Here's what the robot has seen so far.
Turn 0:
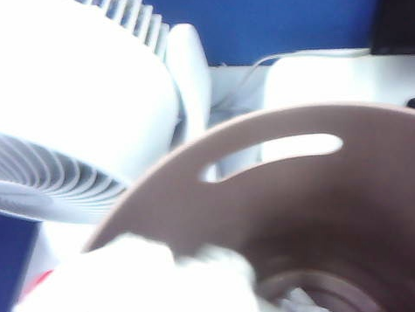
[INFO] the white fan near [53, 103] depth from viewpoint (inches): 10
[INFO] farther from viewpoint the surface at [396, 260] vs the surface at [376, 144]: surface at [396, 260]
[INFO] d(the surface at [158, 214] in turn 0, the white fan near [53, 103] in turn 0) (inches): 4
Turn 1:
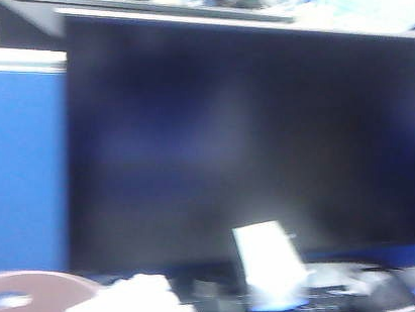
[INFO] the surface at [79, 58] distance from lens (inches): 20
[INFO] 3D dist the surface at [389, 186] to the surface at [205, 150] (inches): 13
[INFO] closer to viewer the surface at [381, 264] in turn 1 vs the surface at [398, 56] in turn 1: surface at [398, 56] in turn 1
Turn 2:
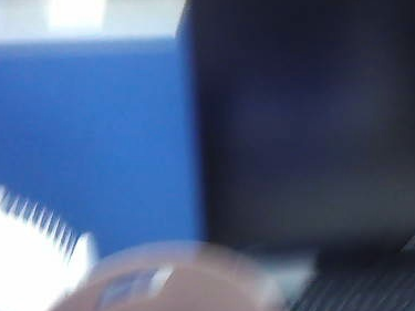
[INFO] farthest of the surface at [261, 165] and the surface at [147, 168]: surface at [147, 168]
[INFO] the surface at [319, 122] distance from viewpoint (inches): 23
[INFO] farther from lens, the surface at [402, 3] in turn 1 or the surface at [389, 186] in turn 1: surface at [402, 3] in turn 1
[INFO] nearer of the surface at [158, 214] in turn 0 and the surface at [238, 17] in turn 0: surface at [158, 214] in turn 0
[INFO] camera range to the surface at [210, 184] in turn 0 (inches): 8
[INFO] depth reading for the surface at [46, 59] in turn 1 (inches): 26
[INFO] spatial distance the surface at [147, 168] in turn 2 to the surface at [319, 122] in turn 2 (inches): 11
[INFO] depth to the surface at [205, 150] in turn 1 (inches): 24
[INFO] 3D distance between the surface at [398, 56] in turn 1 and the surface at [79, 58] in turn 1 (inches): 16
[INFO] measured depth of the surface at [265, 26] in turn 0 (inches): 18
